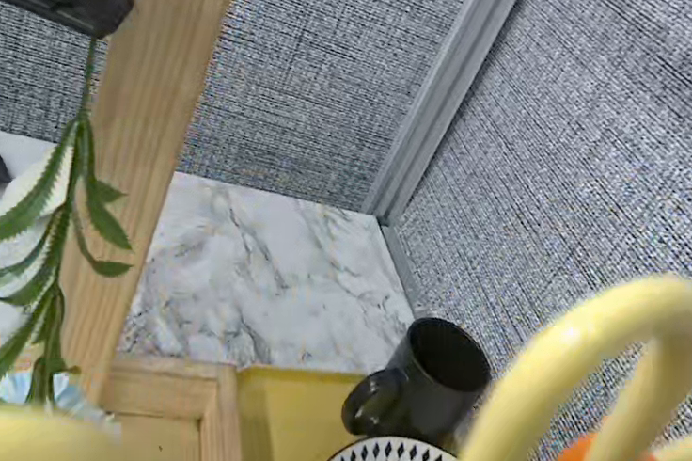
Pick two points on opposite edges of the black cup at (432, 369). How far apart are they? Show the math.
True span ≈ 11.2 cm
Opposite edges: (387, 435), (461, 329)
Apparent span = √((461 − 387)² + (435 − 329)²) = 129 px
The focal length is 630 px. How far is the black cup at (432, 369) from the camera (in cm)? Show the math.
Depth = focal length × true span / apparent span = 630 × 11.2 / 129 = 54.7 cm
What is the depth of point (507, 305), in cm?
68.3
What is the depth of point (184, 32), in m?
0.303
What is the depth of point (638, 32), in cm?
58.5
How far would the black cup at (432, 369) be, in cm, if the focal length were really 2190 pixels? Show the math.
Depth = focal length × true span / apparent span = 2190 × 11.2 / 129 = 190.1 cm
